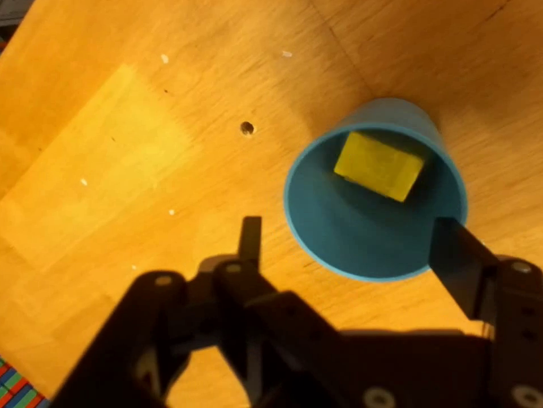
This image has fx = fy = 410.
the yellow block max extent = 1.4 inches
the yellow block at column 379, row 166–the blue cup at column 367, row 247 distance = 1.6 inches
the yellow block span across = 0.9 inches
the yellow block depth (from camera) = 7.6 inches
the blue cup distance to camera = 7.9 inches
